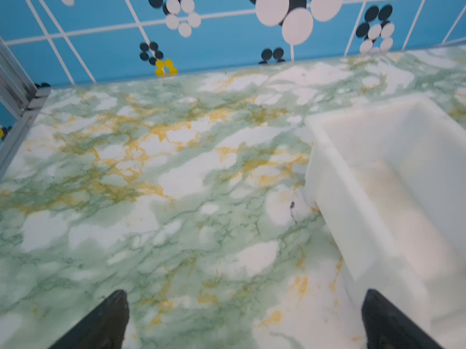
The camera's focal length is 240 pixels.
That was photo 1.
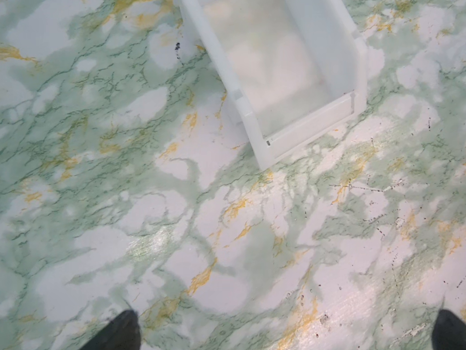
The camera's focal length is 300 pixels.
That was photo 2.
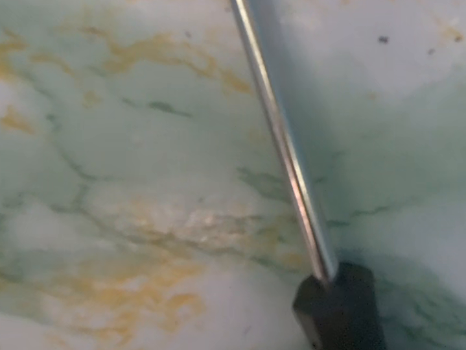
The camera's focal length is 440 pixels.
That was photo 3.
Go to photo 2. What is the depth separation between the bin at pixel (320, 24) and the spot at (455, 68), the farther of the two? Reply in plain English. Measured from the camera, the spot at (455, 68) sits behind the bin at pixel (320, 24) by 4.8 cm.
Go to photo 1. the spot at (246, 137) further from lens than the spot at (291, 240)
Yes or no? Yes
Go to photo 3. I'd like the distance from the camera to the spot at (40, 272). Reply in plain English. The distance from the camera to the spot at (40, 272) comes out to 10.6 cm.
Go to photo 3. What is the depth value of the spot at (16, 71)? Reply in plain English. Seen from the camera, the spot at (16, 71) lies at a depth of 9.3 cm.
